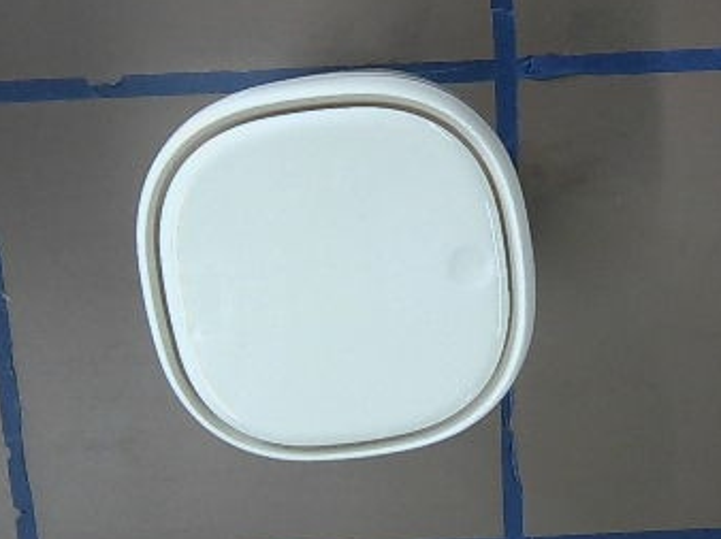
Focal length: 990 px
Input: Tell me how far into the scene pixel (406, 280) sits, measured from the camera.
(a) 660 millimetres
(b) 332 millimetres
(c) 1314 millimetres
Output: (b)
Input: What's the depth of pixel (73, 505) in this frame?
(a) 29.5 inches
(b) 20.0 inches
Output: (b)
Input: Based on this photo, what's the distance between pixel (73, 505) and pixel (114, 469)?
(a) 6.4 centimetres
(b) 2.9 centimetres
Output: (b)
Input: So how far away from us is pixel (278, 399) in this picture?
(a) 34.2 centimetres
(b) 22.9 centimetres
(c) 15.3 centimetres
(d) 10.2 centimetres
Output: (a)
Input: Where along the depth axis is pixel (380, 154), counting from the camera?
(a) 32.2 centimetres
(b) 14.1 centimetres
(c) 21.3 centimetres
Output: (a)
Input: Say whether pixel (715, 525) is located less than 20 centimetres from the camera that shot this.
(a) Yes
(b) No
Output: (b)
